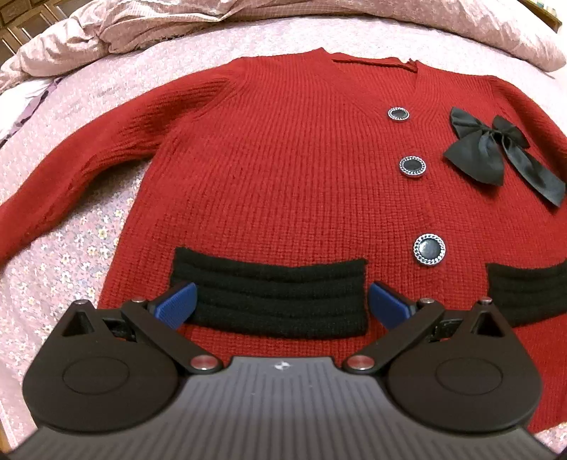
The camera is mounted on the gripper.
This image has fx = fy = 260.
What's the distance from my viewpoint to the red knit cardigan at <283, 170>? 19.2cm
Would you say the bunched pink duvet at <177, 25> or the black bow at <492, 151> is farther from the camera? The bunched pink duvet
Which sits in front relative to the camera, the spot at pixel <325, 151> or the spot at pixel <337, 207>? The spot at pixel <337, 207>
